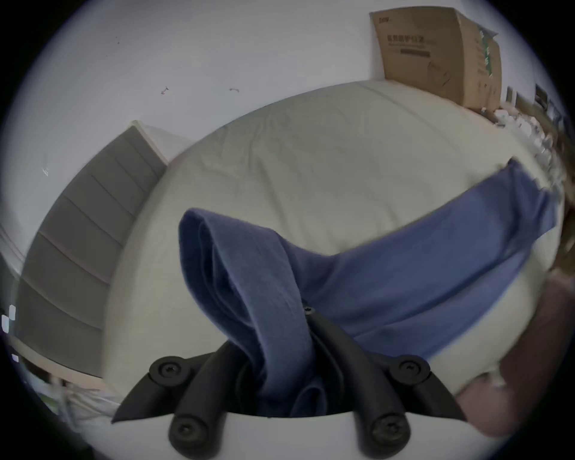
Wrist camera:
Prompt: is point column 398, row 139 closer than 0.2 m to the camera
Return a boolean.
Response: False

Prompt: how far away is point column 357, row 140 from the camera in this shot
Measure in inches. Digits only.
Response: 12

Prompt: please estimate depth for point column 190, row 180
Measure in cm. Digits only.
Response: 48

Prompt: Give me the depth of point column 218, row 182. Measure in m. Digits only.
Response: 0.39

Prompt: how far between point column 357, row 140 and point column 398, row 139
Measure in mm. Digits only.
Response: 91

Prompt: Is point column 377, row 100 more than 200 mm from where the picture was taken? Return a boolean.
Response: True

